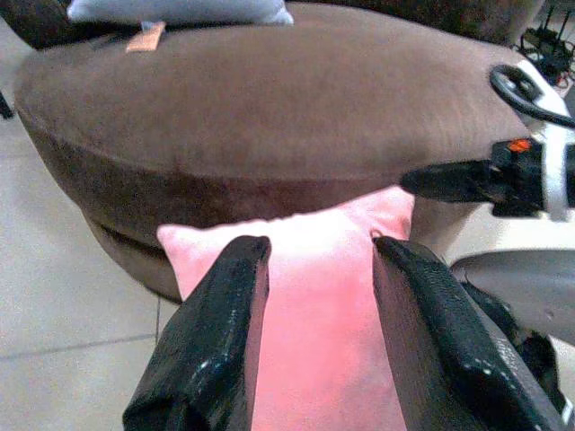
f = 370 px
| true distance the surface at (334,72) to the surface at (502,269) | 0.29 meters |
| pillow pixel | (314,333) |
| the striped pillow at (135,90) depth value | striped pillow not visible |
